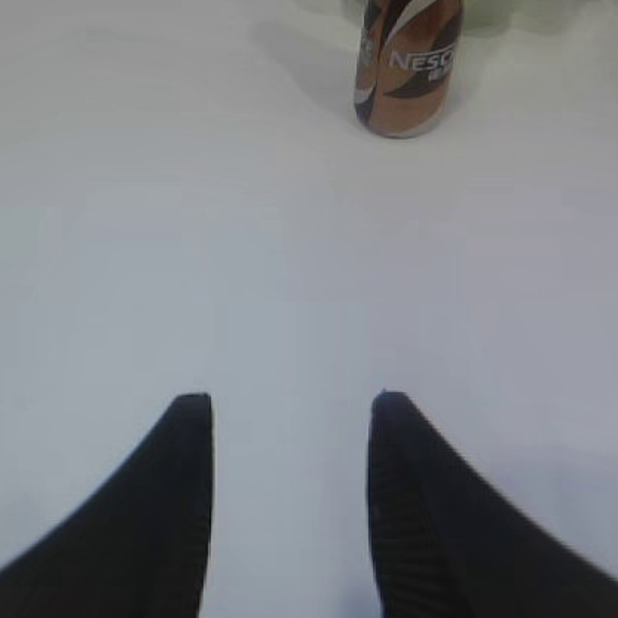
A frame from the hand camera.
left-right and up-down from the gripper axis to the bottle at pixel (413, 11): Right: 7.3 centimetres, up: 5.2 centimetres
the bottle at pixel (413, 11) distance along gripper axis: 33.7 centimetres
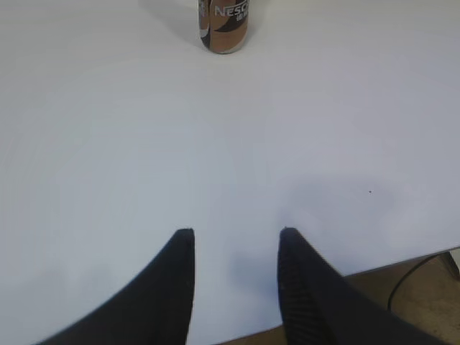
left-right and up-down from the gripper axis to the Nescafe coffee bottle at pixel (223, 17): Left: 1.2 centimetres, up: 8.0 centimetres
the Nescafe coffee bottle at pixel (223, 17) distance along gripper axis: 33.4 centimetres
